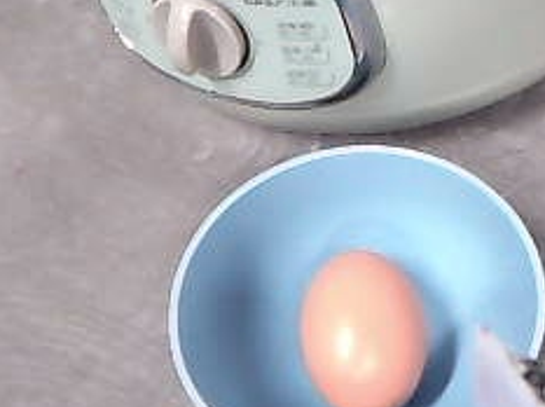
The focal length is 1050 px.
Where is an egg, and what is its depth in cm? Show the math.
Pixel: (366, 335)
Opposite edges: (300, 335), (426, 335)
Span in the image = 426 - 300 = 126 px
True span ~ 4.2 cm
Distance = focal length * true span / span in the image = 1050 * 4.2 / 126 = 35.0 cm
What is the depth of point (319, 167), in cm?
37.6
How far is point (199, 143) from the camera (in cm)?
46.7
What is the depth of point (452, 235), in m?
0.373
